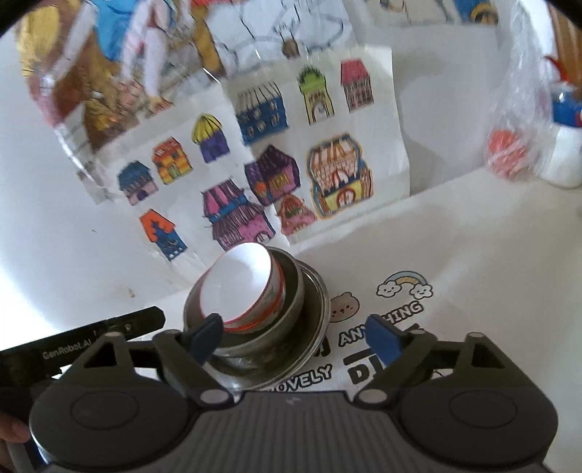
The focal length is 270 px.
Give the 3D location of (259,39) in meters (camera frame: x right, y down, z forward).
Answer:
(-0.037, -0.229, 0.221)

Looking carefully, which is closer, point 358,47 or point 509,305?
point 509,305

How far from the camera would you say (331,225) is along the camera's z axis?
37.5 cm

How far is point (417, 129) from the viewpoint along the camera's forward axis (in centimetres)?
31.7

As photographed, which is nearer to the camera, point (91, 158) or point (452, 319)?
point (452, 319)

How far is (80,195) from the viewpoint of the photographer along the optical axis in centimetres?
27.3

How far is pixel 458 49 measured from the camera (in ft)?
0.80

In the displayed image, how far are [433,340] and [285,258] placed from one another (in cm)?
20.1

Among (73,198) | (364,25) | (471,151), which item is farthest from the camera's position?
(471,151)

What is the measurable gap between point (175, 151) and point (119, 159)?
76mm

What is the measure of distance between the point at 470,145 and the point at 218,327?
1.431 ft

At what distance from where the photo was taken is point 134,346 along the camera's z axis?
0.08 m

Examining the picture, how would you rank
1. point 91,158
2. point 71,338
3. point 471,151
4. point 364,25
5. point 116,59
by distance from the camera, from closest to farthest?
point 71,338 → point 116,59 → point 364,25 → point 91,158 → point 471,151

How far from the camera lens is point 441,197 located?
0.34m

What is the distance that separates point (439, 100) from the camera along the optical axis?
293 mm

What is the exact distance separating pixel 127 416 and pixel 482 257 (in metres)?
0.32

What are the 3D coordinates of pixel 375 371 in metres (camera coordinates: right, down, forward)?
(0.072, 0.104, 0.214)

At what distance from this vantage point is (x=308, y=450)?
4.0cm

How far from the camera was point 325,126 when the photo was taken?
0.30 m

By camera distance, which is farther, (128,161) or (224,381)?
(128,161)

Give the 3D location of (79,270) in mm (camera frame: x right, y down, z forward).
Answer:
(-352, 29, 338)

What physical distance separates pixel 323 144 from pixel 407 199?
0.496 ft

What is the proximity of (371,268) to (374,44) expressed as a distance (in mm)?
272
